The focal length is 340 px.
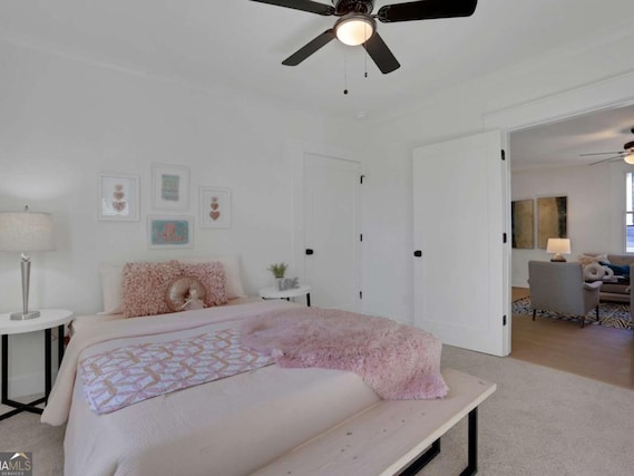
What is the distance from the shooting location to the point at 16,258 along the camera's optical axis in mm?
2429

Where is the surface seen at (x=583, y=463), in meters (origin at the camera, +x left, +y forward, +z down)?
(-1.32, 1.68, 1.11)

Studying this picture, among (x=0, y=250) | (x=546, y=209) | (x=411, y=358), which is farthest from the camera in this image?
(x=546, y=209)

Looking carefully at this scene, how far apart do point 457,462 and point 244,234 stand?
2572 millimetres

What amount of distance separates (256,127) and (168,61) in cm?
102

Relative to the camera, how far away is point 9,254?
2407 mm

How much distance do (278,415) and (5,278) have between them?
7.90 feet

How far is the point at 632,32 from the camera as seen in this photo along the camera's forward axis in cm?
241

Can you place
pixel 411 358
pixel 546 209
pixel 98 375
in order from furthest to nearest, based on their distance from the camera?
pixel 546 209, pixel 411 358, pixel 98 375

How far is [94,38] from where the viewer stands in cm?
245

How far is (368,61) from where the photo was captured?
285 cm

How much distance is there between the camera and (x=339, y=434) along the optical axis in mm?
1275

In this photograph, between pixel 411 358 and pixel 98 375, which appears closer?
pixel 98 375

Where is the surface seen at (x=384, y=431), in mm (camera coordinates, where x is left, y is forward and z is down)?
(-260, 1294, 741)

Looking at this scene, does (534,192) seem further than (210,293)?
Yes

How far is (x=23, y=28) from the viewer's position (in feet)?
7.60

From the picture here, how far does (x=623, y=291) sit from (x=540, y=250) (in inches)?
72.8

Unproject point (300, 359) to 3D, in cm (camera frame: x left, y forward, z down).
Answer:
(7, 153, 55)

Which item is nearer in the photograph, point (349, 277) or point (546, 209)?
point (349, 277)

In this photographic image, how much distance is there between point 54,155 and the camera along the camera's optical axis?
255 cm

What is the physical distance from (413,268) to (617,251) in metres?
4.79

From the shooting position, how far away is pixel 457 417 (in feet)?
4.66

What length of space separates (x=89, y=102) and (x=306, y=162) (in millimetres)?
2123
